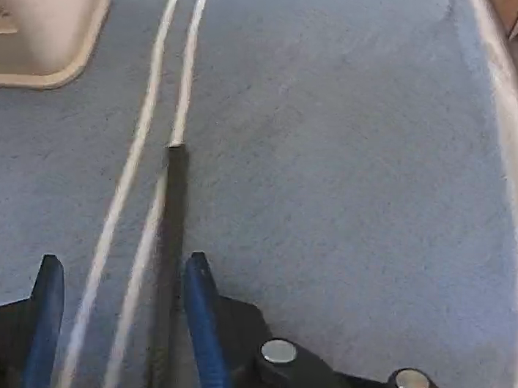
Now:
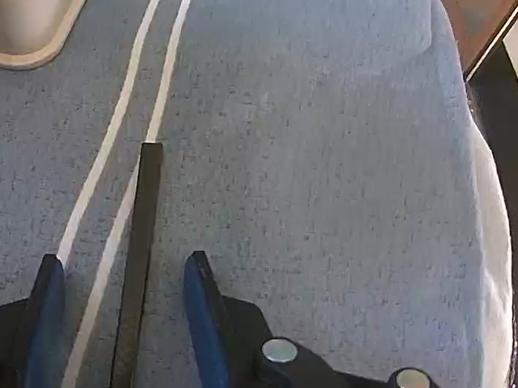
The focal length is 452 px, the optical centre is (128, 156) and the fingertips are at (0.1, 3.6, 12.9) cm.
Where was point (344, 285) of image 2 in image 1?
[374, 267]
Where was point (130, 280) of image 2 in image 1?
[162, 280]
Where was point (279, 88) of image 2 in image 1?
[297, 76]
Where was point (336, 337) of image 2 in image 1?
[366, 320]
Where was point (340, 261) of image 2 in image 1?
[368, 244]
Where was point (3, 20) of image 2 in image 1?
[26, 45]
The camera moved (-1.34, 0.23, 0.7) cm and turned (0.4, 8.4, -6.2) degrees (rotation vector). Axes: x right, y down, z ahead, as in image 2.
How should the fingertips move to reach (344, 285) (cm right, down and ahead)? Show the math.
In image 1: (374, 267)
Lens distortion: significant, but it mostly cancels in the depth
Corrected for the turn = (374, 267) rotated by (-0.4, -8.4, 6.2) degrees = (282, 284)
Shift in x = 282 - 344 = -62 px
Pixels from centre = 282 - 128 = 154 px
Depth = (focal length * move right - pixels from centre * move ahead) / shift = (452 * (-1.34) - 154 * 0.7) / (-62) = (-605.68 - 107.8) / (-62) = -713.48 / (-62) = 11.5 cm
Right of the camera ≈ 6.2 cm
Down from the camera ≈ 3.7 cm
From the fingertips = (right, down, depth) - fingertips = (6.2, 3.7, 11.5) - (0.1, 3.6, 12.9) = (6.1, 0.1, -1.4) cm
Would the fingertips close on that exact spot? no
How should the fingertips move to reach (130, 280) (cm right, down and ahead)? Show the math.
In image 1: (162, 280)
Lens distortion: small
Corrected for the turn = (162, 280) rotated by (-0.4, -8.4, 6.2) degrees = (82, 283)
Shift in x = 82 - 130 = -48 px
Pixels from centre = 82 - 128 = -46 px
Depth = (focal length * move right - pixels from centre * move ahead) / shift = (452 * (-1.34) - (-46) * 0.7) / (-48) = (-605.68 - (-32.2)) / (-48) = -573.48 / (-48) = 11.9 cm
Right of the camera = (x - centre x) * depth / focal length = (130 - 128) * 11.9 / 452 = 0.1 cm
Down from the camera = (y - centre y) * depth / focal length = (280 - 156) * 11.9 / 452 = 3.3 cm
From the fingertips = (right, down, depth) - fingertips = (0.1, 3.3, 11.9) - (0.1, 3.6, 12.9) = (0.0, -0.3, -1.0) cm
Would the fingertips close on that exact spot? yes
